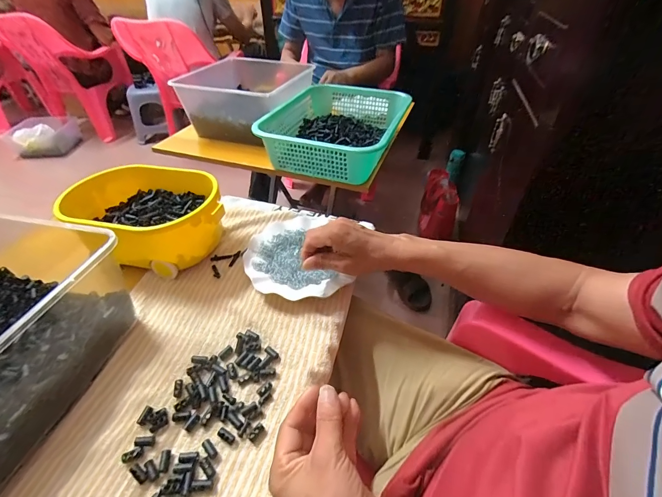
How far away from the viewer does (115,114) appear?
6.566ft

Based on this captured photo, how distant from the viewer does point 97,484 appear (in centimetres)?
31.3

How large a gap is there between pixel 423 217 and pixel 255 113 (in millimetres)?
739

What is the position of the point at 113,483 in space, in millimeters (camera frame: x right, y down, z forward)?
(-207, 224, 313)

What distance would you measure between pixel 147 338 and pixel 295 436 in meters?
0.258

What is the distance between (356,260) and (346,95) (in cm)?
68.7

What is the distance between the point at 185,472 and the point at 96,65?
224.9 centimetres

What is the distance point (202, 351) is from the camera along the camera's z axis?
0.417m

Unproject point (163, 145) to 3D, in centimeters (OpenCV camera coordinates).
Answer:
(-44.4, -27.3, 86.9)

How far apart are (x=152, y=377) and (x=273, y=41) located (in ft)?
6.321

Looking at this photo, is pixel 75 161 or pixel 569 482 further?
pixel 75 161

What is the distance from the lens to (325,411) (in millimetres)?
291

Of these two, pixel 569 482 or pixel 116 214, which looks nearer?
pixel 569 482

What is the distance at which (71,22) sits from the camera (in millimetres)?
1687

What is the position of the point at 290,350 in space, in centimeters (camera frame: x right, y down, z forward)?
(-5.1, 12.7, 41.0)

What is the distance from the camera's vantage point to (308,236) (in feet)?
1.421

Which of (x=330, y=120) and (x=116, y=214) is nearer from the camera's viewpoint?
(x=116, y=214)

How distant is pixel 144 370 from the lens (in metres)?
0.400

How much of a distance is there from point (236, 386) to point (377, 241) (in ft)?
0.798

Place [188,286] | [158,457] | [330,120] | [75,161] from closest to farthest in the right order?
[158,457]
[188,286]
[330,120]
[75,161]

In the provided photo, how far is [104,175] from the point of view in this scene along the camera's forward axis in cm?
54.7

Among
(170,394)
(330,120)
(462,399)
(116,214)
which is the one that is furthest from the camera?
(330,120)

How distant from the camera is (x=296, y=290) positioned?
0.470 meters
